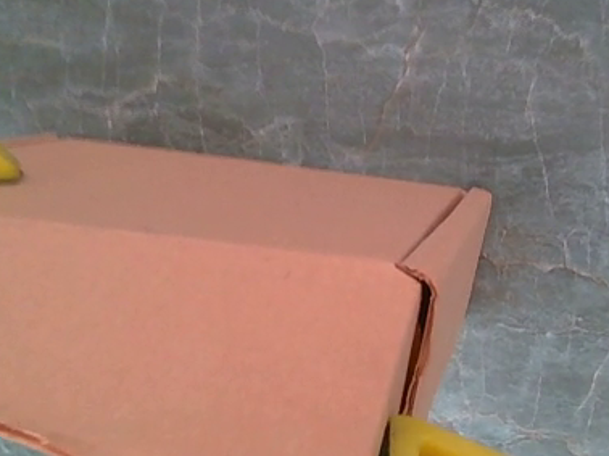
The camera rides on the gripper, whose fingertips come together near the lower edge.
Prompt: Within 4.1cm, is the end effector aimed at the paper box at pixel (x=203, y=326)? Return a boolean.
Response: true

